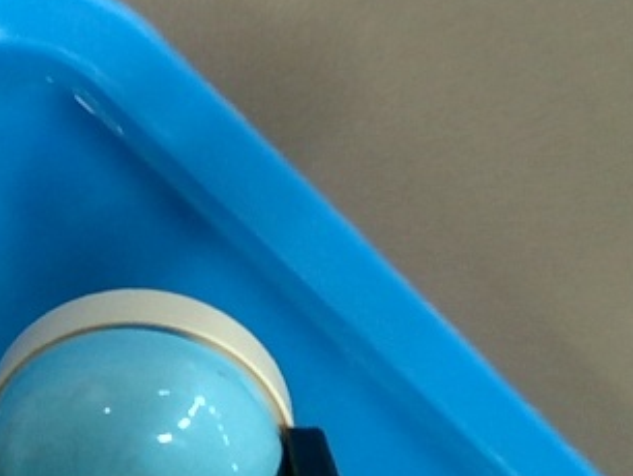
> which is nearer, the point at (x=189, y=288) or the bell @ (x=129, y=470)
The bell @ (x=129, y=470)
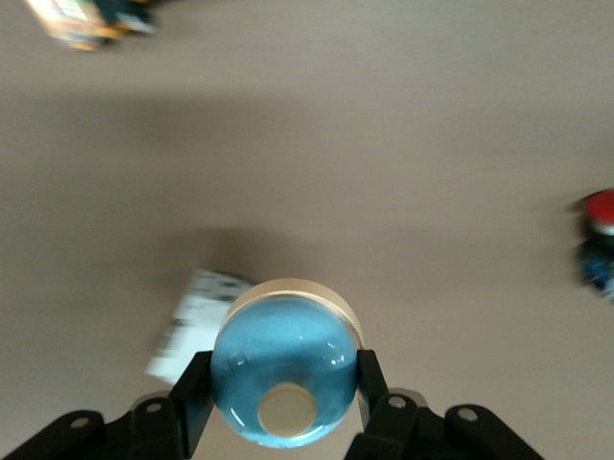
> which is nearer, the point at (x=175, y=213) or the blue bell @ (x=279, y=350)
The blue bell @ (x=279, y=350)
